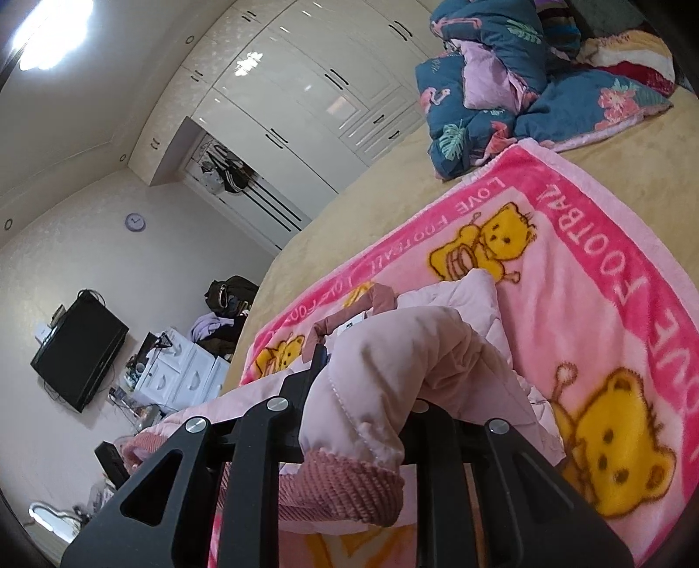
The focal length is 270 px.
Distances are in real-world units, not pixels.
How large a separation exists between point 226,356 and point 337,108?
2300 mm

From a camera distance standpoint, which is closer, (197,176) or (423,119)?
(423,119)

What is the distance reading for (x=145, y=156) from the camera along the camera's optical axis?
2.177 meters

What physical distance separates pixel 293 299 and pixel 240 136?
2.104 metres

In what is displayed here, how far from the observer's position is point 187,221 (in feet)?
8.867

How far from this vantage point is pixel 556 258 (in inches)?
11.27

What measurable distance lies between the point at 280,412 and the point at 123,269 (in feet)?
8.454

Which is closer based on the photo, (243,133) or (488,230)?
(488,230)

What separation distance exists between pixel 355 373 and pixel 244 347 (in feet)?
3.723

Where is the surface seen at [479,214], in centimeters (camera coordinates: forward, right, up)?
(47.8, 26.5, 14.6)

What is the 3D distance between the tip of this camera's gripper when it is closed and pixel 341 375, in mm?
49

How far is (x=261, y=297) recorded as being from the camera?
4.651 feet

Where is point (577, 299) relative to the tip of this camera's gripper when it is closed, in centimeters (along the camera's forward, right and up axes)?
(10.3, 27.4, 2.1)

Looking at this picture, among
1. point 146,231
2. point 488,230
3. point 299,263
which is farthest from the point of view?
point 146,231

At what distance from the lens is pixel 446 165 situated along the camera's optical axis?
0.642 meters

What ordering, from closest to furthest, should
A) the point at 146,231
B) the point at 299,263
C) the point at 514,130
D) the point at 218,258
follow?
1. the point at 514,130
2. the point at 299,263
3. the point at 146,231
4. the point at 218,258

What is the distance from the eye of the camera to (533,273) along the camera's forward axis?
30.3 cm

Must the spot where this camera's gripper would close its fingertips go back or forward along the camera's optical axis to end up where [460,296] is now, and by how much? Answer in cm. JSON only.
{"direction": "forward", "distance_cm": 19.8}

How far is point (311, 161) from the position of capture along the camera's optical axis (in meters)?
2.359

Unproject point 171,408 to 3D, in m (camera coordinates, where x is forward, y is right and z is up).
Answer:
(1.270, -1.094, -0.752)

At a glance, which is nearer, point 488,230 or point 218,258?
point 488,230

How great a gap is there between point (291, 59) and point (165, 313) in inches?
99.79

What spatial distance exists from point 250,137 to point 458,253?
2.491 metres

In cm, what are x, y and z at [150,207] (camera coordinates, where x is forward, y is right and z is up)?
(231.3, -221.2, 89.3)

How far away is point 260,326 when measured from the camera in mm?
1103

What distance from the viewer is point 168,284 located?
2100 millimetres

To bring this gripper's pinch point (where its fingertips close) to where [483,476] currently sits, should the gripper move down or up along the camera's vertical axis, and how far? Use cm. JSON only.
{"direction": "down", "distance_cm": 1.7}
